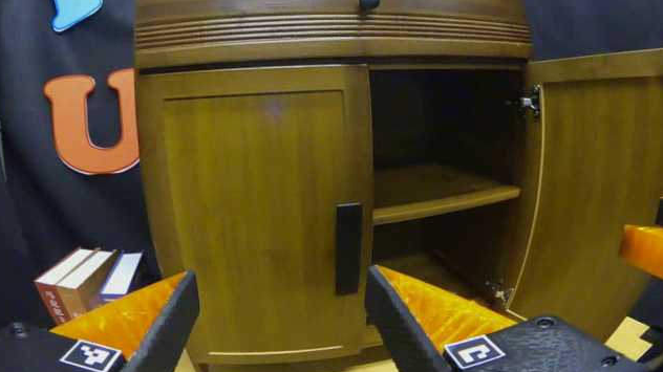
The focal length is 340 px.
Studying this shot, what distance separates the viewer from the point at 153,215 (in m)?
0.355

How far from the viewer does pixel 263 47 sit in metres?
0.324

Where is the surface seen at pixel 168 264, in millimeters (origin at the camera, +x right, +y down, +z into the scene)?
(-199, 121, 379)

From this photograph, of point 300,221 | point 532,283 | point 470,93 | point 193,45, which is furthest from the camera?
point 470,93

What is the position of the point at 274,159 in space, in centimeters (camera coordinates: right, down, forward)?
(-6.3, -3.2, 36.7)

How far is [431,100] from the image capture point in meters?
0.726

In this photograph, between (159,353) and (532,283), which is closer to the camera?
(159,353)

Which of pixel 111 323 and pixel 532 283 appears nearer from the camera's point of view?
pixel 111 323

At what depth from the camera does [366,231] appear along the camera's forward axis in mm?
419

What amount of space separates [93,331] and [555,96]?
1.711 feet

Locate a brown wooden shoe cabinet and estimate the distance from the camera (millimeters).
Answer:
(333, 19), 335 millimeters

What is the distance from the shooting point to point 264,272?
411 mm

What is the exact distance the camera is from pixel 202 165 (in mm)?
350

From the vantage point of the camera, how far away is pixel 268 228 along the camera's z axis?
0.391 metres

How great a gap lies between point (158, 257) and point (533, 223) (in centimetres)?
53.0

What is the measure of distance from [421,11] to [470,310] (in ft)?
1.268

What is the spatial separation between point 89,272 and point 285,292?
0.947 ft

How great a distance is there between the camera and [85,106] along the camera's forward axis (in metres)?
0.647

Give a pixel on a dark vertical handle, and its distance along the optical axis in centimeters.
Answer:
(348,247), 40.5 centimeters
